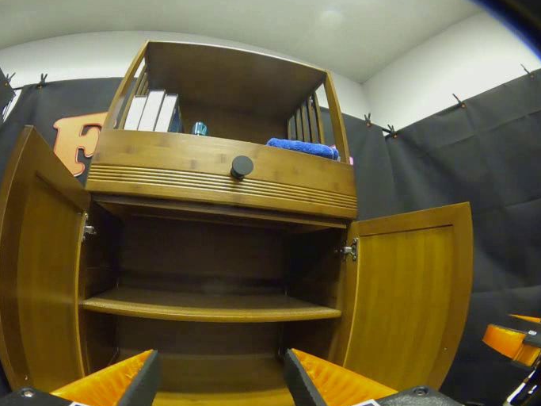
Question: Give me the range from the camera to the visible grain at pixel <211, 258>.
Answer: It's about 74.1 cm away.

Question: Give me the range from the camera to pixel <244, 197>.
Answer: It's about 45.2 cm away.

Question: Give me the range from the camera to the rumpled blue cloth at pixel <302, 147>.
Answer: It's about 57.2 cm away.

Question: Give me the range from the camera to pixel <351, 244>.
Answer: It's about 51.3 cm away.

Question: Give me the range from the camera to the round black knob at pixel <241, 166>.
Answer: It's about 43.0 cm away.

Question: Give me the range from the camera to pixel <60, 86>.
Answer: It's about 73.7 cm away.

